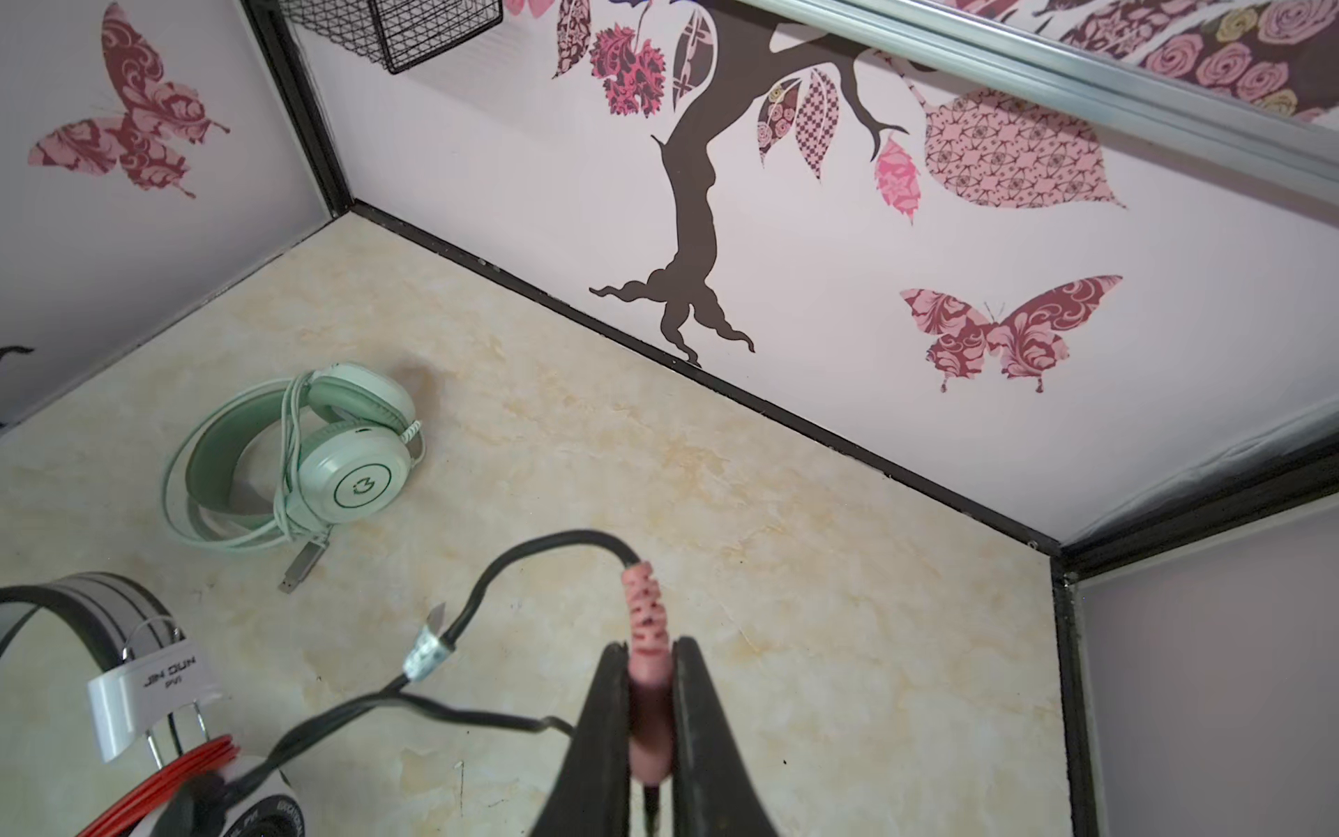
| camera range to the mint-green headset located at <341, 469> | 42.9 centimetres |
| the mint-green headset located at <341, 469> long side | 26.6 centimetres |
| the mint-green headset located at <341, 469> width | 17.2 centimetres |
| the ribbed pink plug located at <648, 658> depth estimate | 8.2 centimetres |
